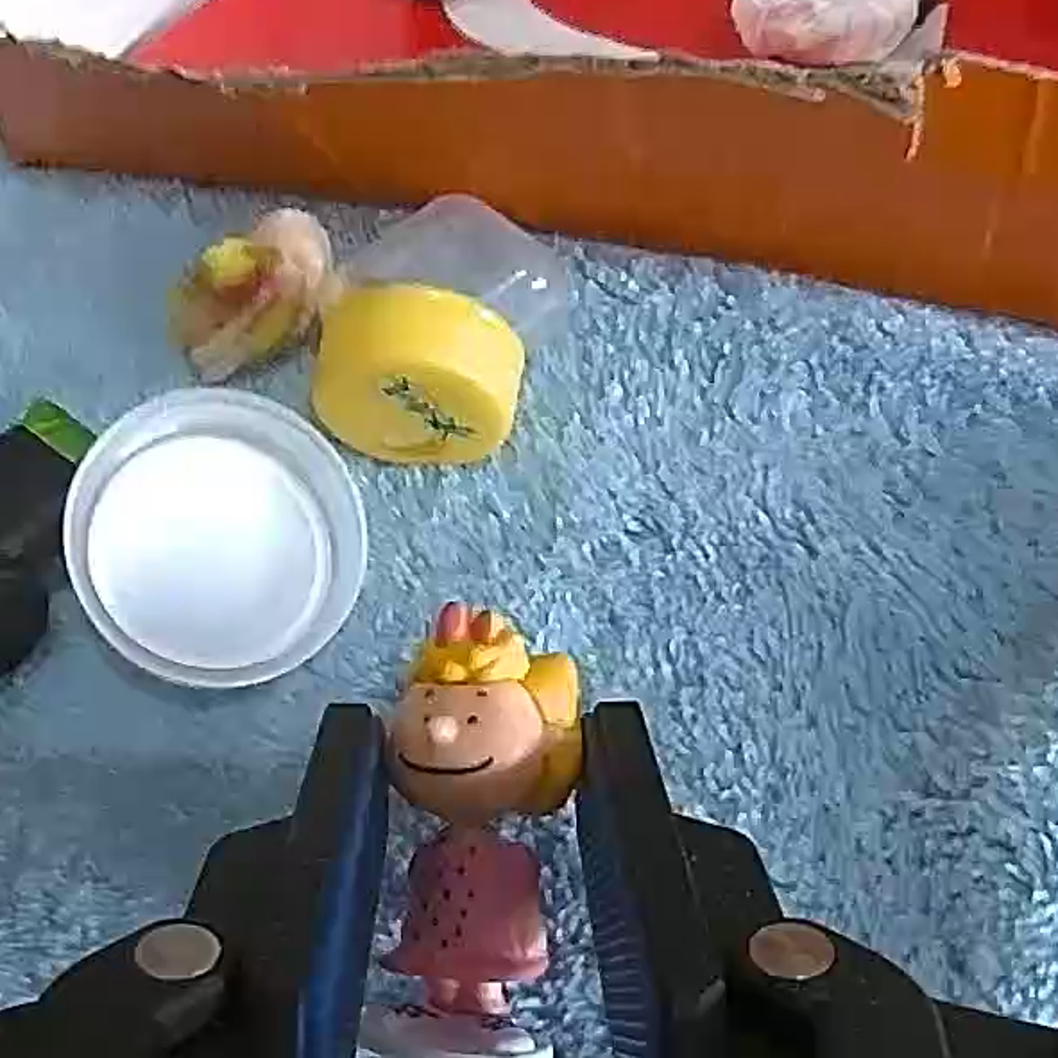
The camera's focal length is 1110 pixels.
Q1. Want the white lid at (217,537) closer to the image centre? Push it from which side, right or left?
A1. left

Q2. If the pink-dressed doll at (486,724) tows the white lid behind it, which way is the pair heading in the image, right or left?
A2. right

